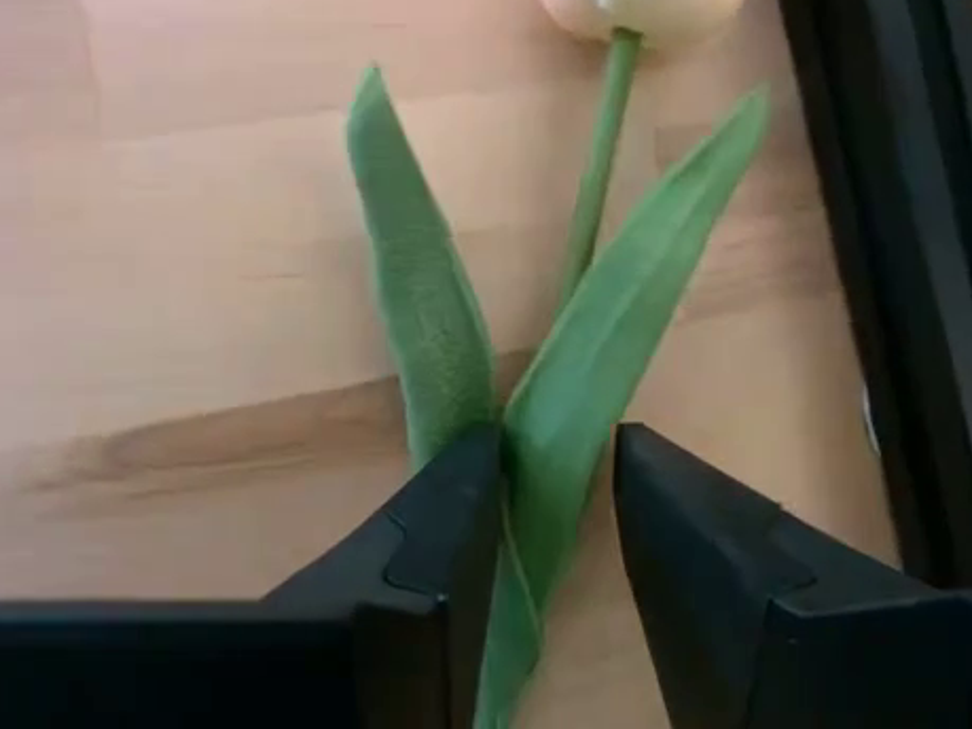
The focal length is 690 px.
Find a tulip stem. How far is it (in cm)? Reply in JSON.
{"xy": [623, 51], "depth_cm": 11.0}
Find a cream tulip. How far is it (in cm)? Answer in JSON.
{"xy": [670, 1], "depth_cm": 10.4}
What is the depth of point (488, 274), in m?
0.12
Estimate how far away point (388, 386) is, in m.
0.11
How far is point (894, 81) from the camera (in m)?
0.12
